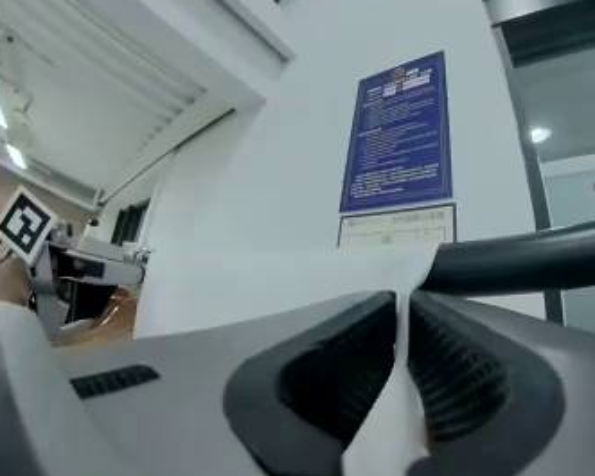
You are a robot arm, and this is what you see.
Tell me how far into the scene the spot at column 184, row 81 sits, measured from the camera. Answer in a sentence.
Relative to the camera, the spot at column 184, row 81 sits at a depth of 172.8 centimetres.

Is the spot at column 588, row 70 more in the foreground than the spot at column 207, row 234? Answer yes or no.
Yes.

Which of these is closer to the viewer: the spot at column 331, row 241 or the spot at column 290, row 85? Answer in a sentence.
Between the spot at column 331, row 241 and the spot at column 290, row 85, the one closer to the camera is the spot at column 331, row 241.

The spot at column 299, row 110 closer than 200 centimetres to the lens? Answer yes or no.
Yes.

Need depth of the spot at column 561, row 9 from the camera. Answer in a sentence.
The distance between the camera and the spot at column 561, row 9 comes out to 45.2 centimetres.

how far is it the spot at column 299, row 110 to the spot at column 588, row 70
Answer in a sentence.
The distance from the spot at column 299, row 110 to the spot at column 588, row 70 is 122.1 centimetres.

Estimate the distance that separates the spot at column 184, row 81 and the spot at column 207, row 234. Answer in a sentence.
Taking depth into account, the spot at column 184, row 81 and the spot at column 207, row 234 are 116.4 centimetres apart.

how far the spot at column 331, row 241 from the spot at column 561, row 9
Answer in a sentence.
Between the spot at column 331, row 241 and the spot at column 561, row 9, the distance is 125.6 centimetres.

